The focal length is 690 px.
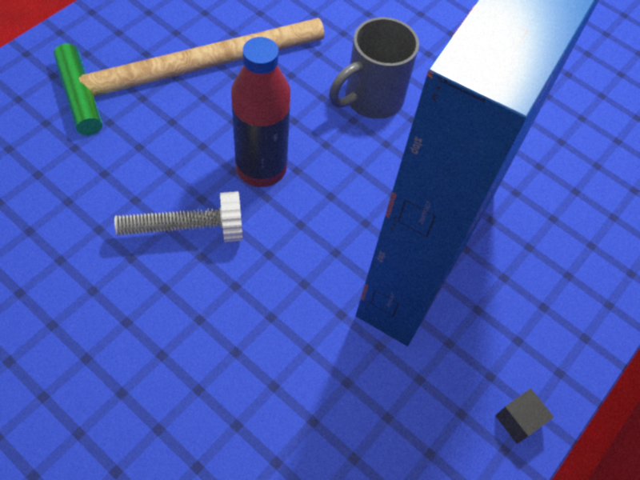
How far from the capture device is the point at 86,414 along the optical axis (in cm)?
59.0

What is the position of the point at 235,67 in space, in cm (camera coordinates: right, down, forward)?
(-9.7, -19.8, 79.2)

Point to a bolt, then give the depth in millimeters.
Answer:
[187, 220], 653 millimeters

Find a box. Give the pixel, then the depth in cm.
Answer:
(464, 148), 39.3 cm

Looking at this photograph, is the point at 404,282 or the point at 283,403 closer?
the point at 404,282

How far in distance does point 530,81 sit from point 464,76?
0.114 feet

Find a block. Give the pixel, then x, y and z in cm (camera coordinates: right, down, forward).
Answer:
(524,416), at (17.4, 15.0, 58.6)

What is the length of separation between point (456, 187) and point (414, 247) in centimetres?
8.8

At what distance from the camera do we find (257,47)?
582 mm

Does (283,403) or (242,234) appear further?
(242,234)

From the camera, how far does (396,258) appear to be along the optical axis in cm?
52.8

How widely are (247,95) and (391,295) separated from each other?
8.42 inches

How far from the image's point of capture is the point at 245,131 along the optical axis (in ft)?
2.10

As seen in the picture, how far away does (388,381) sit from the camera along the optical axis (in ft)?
2.05

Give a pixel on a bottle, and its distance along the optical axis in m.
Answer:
(261, 115), 0.614 m

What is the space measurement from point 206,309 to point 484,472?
28.7 centimetres

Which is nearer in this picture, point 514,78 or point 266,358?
point 514,78

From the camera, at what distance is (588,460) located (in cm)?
135.6

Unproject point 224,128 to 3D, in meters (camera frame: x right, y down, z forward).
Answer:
(-0.104, -0.121, 0.749)

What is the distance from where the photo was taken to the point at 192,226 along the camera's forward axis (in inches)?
25.98

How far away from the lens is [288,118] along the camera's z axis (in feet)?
2.12
